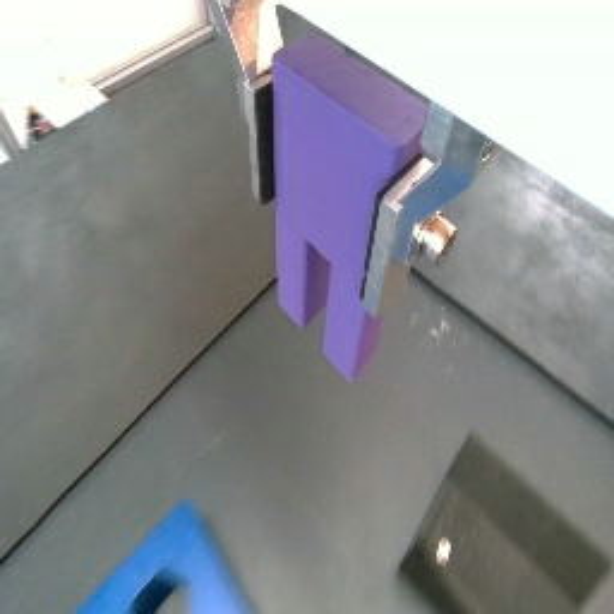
Query: Can you see whether the point at pixel <502, 550> or the point at <214, 166> is farther from the camera? Answer in a sentence.
Result: The point at <214, 166> lies farther out.
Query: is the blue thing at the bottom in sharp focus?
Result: no, it's blurry
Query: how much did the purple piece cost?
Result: i can't tell what it cost just from the photo.
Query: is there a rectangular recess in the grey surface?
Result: yes, there's one towards the lower right.
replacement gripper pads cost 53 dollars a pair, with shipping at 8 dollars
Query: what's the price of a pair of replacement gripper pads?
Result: a pair costs 53 dollars.
